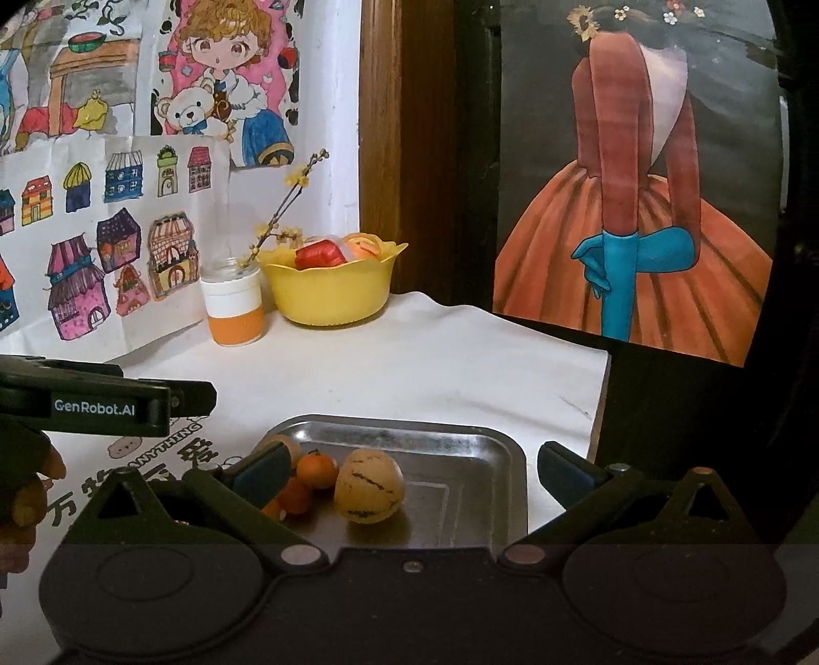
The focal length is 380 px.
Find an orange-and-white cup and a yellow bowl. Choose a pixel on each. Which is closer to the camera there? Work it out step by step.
Orange-and-white cup: pixel (231, 292), depth ≈ 42.6 cm
Yellow bowl: pixel (345, 294), depth ≈ 47.1 cm
Comparison: 42.6 < 47.1
Answer: orange-and-white cup
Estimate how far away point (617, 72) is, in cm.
48.9
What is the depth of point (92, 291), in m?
0.309
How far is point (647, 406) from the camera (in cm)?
72.6
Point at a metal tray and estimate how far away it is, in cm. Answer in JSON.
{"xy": [465, 477], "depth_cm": 25.7}
